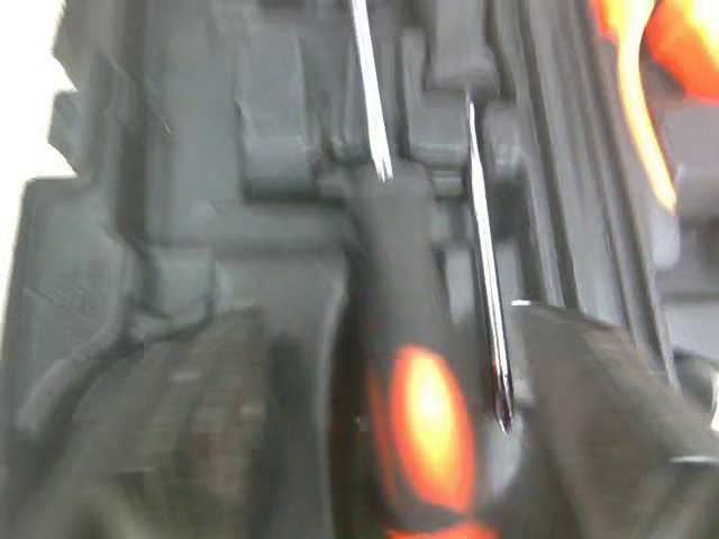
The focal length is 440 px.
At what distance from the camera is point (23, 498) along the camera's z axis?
9.6cm

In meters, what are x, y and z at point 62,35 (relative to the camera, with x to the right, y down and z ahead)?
(-0.086, -0.068, 0.126)

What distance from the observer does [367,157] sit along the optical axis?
0.127m

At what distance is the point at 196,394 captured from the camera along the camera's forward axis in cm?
6.2

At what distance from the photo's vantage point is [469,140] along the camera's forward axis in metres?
0.129

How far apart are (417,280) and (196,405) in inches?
2.27

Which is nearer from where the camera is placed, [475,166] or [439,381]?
[439,381]

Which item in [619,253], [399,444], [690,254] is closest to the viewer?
[399,444]

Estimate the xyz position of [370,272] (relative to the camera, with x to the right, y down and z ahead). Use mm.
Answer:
(2, 0, 108)

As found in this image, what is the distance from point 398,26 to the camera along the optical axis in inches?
5.58

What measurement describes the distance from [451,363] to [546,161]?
2.71 inches

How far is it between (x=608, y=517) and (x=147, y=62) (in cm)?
16.8

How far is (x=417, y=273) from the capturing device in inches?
4.11

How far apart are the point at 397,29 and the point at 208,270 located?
97 millimetres

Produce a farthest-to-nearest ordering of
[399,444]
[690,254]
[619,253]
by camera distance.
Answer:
1. [690,254]
2. [619,253]
3. [399,444]

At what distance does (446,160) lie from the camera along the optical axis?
127mm

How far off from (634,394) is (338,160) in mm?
95

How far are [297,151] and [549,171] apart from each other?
2.82 inches

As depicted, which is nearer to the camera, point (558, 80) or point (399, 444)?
point (399, 444)

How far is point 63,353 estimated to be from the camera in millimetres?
108

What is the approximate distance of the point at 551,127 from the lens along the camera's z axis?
12.4cm

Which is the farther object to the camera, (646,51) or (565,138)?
(646,51)

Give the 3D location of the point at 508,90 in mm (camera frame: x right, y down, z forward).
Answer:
(45, -56, 134)
